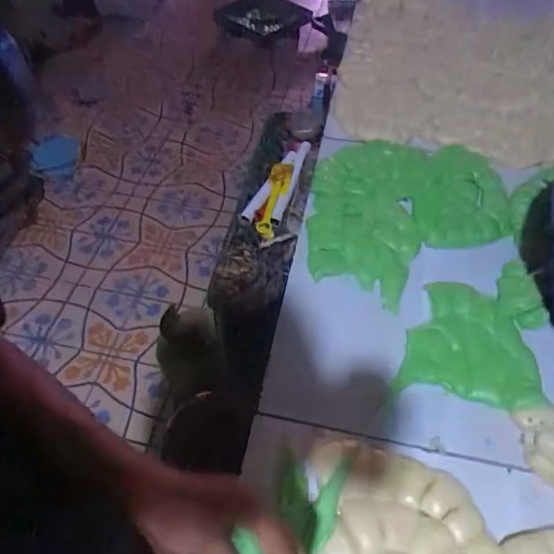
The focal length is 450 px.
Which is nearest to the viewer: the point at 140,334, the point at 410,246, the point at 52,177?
the point at 410,246

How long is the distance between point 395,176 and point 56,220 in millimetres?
1757

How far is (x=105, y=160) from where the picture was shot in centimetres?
228.0

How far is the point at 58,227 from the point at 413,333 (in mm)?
1840

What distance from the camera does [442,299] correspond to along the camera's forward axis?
586mm

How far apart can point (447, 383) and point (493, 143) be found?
1.545 ft

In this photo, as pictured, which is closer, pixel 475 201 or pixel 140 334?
pixel 475 201

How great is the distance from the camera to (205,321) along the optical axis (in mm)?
1300

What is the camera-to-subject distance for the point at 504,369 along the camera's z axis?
20.93 inches

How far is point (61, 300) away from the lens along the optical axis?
67.43 inches

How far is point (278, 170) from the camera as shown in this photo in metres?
0.94

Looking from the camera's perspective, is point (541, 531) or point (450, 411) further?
point (450, 411)

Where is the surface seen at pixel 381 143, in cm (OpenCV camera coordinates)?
(17.5, -22.4, 75.8)

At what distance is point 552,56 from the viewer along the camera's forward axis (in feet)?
2.79

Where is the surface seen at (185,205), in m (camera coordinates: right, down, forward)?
(-0.394, -0.306, 1.950)

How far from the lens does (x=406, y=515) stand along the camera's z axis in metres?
0.43

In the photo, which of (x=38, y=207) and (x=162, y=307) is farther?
(x=38, y=207)

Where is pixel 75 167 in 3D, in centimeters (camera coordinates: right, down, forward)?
(-93.0, -50.6, 209.2)

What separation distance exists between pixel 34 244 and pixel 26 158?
459 millimetres

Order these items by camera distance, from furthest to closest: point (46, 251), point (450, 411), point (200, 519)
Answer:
point (46, 251)
point (450, 411)
point (200, 519)

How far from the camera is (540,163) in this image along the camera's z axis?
0.74 meters

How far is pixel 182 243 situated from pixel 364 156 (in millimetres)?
1230

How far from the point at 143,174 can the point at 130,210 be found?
0.25m
